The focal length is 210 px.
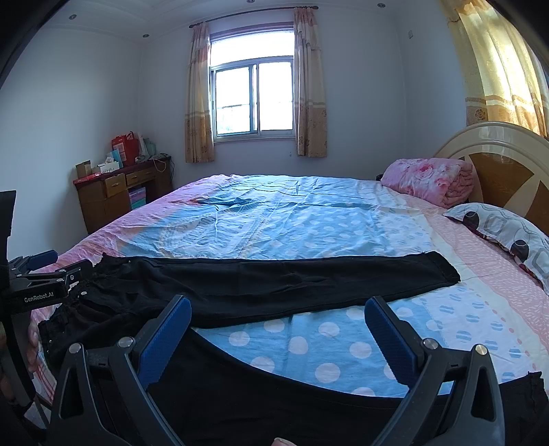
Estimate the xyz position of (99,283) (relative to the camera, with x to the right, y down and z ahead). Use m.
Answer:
(-0.409, 0.111, 0.349)

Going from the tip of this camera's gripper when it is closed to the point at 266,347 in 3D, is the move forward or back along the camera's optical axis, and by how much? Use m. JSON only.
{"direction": "forward", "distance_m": 0.136}

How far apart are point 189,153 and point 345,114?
1828mm

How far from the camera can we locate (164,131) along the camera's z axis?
7.270 ft

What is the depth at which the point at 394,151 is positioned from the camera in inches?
76.86

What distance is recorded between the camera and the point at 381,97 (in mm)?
1737

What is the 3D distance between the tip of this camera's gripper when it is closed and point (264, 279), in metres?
0.279

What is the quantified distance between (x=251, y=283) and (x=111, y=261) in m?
0.392

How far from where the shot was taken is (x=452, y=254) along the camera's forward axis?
0.448 meters

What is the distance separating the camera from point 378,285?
0.371 meters

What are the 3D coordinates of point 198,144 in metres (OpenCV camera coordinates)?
(-0.895, -1.061, 2.152)

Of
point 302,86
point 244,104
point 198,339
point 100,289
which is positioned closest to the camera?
point 198,339

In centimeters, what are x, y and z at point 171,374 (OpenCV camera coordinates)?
(-13.4, 17.7, 20.2)

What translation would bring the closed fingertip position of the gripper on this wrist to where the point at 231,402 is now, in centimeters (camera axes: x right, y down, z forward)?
(-5.3, 15.4, 5.1)

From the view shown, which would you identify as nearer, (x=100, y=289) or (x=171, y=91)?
(x=100, y=289)

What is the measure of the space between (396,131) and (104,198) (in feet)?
9.959

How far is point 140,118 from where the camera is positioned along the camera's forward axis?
84.77 inches

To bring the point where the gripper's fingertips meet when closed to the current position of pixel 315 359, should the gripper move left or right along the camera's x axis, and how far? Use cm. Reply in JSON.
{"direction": "right", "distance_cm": 5.0}

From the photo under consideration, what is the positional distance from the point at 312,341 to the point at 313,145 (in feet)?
6.790

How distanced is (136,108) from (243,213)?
9.350ft

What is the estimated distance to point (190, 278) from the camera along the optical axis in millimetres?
401

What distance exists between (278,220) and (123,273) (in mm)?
489

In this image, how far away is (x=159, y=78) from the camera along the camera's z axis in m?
1.910

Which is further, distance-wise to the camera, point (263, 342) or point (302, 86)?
point (302, 86)

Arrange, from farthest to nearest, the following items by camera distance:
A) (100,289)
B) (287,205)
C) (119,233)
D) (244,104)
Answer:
(244,104), (287,205), (119,233), (100,289)

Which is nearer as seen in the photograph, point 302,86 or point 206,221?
point 206,221

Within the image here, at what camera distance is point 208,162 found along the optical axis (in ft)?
7.656
